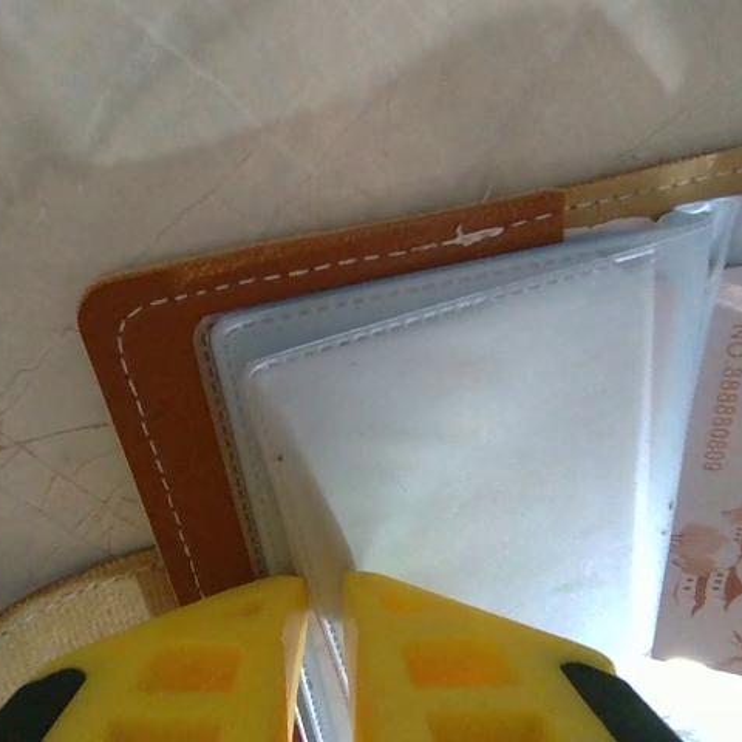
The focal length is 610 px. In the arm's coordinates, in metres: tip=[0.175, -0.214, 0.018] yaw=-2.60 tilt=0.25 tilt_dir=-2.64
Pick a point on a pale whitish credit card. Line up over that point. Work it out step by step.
Pale whitish credit card: at (741, 588)
Where the gripper would land: (319, 602)
Gap right in the image: about 0.074 m
Gap up in the image: about -0.009 m (measured in the arm's xy plane; from this camera angle, the point appears above the landing spot)
Image right, in the arm's axes = (cos(yaw), sin(yaw)) = (cos(-2.60), sin(-2.60)) = (-0.857, -0.516)
Image up, in the arm's axes = (-sin(yaw), cos(yaw)) = (0.516, -0.857)
Move = gap right * image right + gap up * image up = 0.074 * (-0.857, -0.516) + (-0.009) * (0.516, -0.857) = (-0.068, -0.030) m
New position = tip + move = (0.175, -0.214) + (-0.068, -0.030) = (0.107, -0.244) m
Distance to move = sqrt((-0.068)^2 + (-0.030)^2) = 0.074 m
Lined up already (within 0.02 m)? 0.074 >= 0.02, so no
